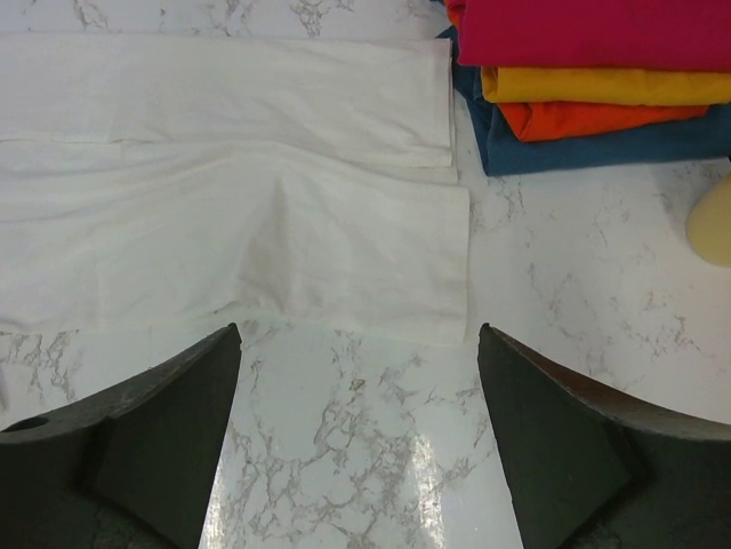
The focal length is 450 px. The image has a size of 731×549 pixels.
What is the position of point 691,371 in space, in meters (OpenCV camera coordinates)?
(0.257, 0.075, 0.345)

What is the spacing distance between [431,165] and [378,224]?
7.3 cm

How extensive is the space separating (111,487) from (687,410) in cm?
39.7

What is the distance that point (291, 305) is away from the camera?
359 millimetres

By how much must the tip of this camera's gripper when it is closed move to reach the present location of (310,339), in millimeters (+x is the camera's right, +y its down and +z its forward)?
(-40, 29, 203)

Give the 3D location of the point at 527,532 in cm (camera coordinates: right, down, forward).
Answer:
(4.0, 6.2, 10.7)

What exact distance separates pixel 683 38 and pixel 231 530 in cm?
48.0

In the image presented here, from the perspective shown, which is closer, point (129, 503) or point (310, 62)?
point (129, 503)

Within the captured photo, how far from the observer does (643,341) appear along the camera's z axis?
35.2cm

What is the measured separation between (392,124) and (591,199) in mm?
188

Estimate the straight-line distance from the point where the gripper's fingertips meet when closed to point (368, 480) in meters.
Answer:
0.216

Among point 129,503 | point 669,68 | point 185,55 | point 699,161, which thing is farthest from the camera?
point 185,55

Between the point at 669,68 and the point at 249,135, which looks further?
the point at 249,135

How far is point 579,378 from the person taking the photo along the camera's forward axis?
0.322 feet

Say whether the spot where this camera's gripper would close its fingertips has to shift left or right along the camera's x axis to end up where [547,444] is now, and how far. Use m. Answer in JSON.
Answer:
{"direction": "right", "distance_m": 0.041}

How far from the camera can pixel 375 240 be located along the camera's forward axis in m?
0.375

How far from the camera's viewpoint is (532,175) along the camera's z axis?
0.393 metres

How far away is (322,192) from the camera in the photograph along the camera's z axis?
1.272ft

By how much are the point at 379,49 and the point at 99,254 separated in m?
0.317

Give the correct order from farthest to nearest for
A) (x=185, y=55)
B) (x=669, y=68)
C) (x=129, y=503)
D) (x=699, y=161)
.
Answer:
(x=185, y=55) > (x=699, y=161) > (x=669, y=68) > (x=129, y=503)

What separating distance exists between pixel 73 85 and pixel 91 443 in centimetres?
47.0

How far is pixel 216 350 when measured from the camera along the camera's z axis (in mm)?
125

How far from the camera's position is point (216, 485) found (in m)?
0.322

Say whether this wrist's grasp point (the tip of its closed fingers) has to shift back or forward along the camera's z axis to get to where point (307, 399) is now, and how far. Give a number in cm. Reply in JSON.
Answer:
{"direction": "forward", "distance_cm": 19.0}

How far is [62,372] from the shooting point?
1.129 ft

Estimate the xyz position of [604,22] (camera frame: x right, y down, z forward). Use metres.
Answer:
(0.173, -0.181, 0.316)

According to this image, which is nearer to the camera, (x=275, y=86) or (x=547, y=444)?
(x=547, y=444)
